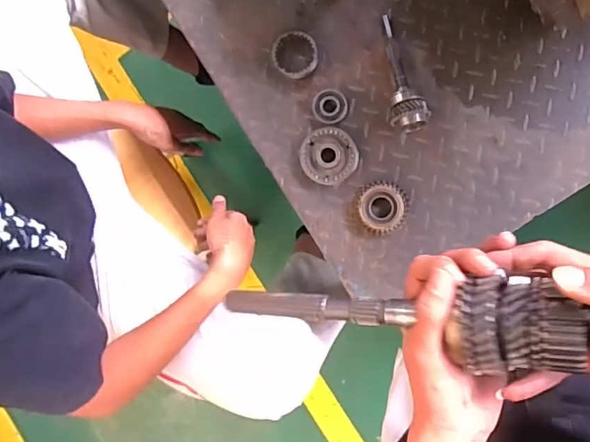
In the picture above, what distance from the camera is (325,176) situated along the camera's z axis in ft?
2.362

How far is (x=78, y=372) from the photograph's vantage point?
2.307ft

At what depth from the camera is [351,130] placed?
721 millimetres

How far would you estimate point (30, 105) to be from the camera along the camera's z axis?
34.52 inches

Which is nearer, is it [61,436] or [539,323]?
[539,323]

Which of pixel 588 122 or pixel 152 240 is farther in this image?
pixel 152 240

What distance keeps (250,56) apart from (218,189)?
758 millimetres

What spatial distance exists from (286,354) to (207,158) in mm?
816

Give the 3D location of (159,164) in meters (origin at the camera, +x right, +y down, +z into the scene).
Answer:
(-0.273, -0.118, 1.093)

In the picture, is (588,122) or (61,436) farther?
(61,436)

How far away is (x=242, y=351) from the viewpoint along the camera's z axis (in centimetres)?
81.3

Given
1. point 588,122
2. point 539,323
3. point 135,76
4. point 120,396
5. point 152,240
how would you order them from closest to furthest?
point 539,323, point 588,122, point 120,396, point 152,240, point 135,76

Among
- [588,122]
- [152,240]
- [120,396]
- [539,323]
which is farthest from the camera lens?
[152,240]

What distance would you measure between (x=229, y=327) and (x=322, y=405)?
2.418ft

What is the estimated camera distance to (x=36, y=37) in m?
0.927

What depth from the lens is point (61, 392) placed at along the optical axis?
68.5 centimetres

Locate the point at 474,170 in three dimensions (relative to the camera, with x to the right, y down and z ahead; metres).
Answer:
(0.252, -0.070, 0.681)

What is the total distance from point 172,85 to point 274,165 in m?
0.884

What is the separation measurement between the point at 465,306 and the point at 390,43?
0.491 metres

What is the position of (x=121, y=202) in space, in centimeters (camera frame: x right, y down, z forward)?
(-30.3, -3.5, 95.8)

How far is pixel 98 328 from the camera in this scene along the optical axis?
73.8cm

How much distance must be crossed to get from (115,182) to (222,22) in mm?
376

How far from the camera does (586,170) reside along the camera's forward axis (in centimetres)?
64.6
